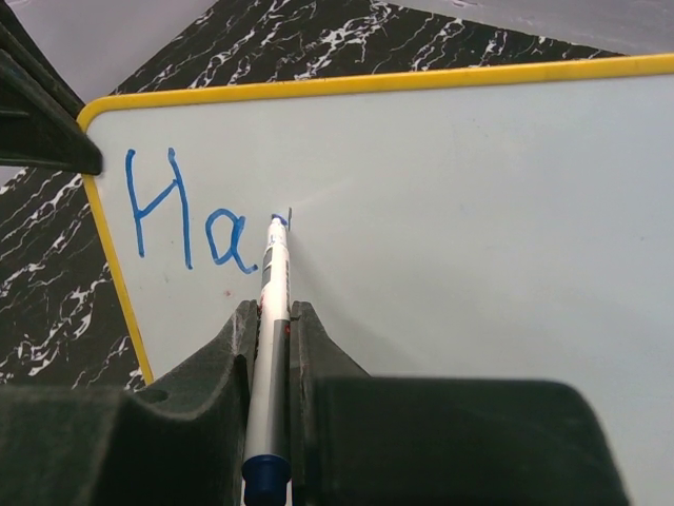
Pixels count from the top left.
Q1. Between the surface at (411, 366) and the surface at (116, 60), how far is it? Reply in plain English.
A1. Estimated: 67.6 cm.

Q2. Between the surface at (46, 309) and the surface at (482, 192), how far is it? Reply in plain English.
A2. Estimated: 45.1 cm.

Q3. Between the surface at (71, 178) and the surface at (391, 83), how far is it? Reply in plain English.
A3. Estimated: 51.5 cm.

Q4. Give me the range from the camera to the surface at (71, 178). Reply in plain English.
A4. About 54.2 cm.

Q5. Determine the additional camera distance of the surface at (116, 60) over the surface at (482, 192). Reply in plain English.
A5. My estimate is 48.8 cm.

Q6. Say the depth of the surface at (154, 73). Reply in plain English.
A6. Maybe 63.6 cm.

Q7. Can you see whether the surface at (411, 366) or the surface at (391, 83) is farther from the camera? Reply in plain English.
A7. the surface at (411, 366)

